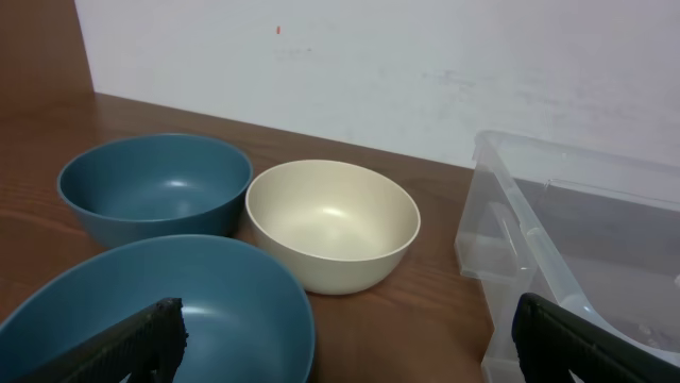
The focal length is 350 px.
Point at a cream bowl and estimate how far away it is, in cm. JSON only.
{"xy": [334, 216], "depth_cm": 41.3}
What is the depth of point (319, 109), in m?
0.59
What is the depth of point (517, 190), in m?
0.26
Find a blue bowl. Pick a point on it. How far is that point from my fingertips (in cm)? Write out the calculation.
Where the fingertips would meet: at (339, 314), depth ≈ 9.5 cm
Blue bowl: at (247, 312), depth ≈ 26.5 cm
Ahead = object depth − fingertip depth = 26.5 − 9.5 = 17.0 cm
Right of the fingertips ≈ -7.3 cm
Down from the fingertips ≈ 5.8 cm
Total distance = √(ahead² + right² + down²) = √(17.0² + (-7.3)² + 5.8²) = 19.4 cm
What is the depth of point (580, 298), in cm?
16.5
